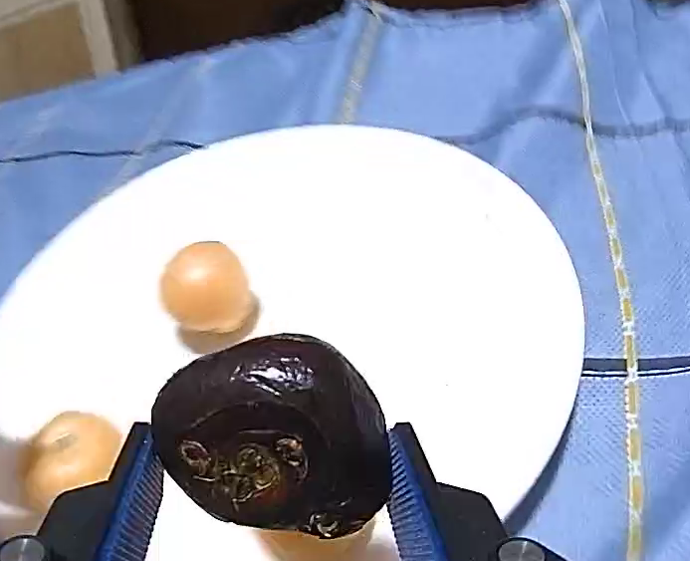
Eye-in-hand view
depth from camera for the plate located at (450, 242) It's about 277 millimeters away.
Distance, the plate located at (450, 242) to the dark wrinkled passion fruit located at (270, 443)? It comes to 190 millimeters.
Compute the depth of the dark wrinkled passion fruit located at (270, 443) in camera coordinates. About 104 millimeters.
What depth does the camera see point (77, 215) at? Roughly 377 millimeters.
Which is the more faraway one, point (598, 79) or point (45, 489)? Point (598, 79) is the more distant one.
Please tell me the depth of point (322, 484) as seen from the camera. Its depth is about 105 millimeters.
